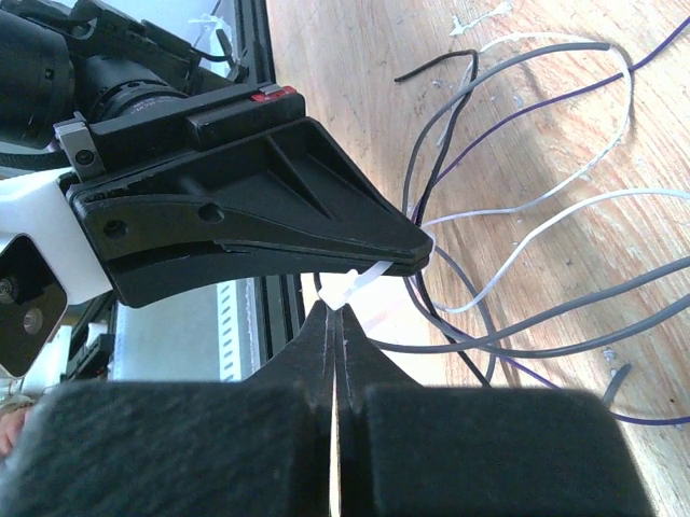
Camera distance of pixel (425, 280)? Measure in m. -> about 0.240 m
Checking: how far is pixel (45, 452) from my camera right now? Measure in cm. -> about 3.0 cm
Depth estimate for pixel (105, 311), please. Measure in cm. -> about 79.0 cm
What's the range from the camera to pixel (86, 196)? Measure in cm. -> about 14.2 cm
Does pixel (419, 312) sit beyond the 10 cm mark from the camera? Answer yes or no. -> yes
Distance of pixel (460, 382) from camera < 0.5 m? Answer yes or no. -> yes
